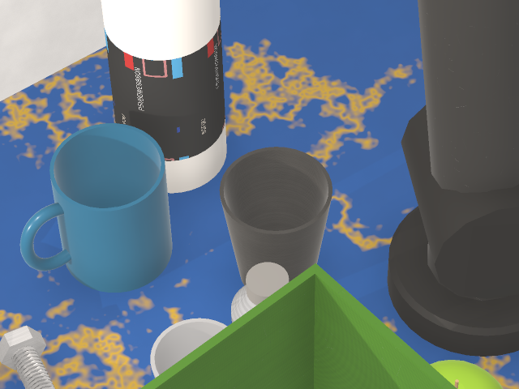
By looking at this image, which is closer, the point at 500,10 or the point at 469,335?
the point at 500,10

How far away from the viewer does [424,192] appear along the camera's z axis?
4.183ft

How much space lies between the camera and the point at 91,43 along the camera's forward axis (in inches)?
67.56

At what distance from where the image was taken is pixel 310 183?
1.35 meters

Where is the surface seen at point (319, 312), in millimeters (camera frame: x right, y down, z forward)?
(41, 79, 1207)

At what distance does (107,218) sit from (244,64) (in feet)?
0.90

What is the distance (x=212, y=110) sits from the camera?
54.89 inches

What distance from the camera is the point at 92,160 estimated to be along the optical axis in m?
1.38

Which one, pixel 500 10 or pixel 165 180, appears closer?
pixel 500 10

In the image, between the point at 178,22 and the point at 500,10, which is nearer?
the point at 500,10

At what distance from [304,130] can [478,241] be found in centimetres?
28.2

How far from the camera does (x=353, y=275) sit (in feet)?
4.56

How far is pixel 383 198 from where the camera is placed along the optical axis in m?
1.44

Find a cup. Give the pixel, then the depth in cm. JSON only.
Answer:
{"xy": [276, 205], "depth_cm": 138.0}

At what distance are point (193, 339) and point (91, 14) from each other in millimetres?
504

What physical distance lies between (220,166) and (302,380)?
25.3 cm

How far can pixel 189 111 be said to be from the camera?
4.510 feet

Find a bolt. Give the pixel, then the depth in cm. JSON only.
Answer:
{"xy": [26, 356], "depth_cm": 131.8}

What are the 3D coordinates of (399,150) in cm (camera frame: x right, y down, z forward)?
(11.5, -3.6, 146.9)
